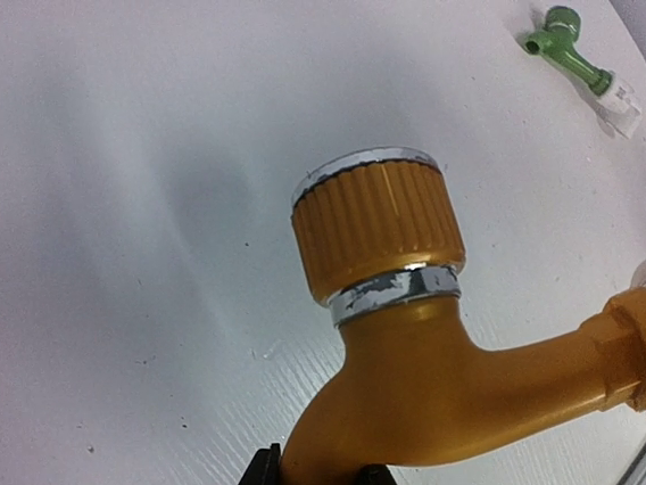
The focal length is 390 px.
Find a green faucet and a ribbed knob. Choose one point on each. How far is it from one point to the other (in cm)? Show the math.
Green faucet: pixel (552, 42), depth ~ 27.5 cm
Ribbed knob: pixel (372, 211), depth ~ 8.0 cm
Difference across the image ~ 28.3 cm
Depth difference = 27.5 - 8.0 = 19.5 cm
Distance = sqrt(difference across the image**2 + depth difference**2) = sqrt(28.3**2 + 19.5**2) = 34.4 cm
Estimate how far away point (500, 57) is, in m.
0.28
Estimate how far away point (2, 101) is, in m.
0.17
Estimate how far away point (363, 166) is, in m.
0.08
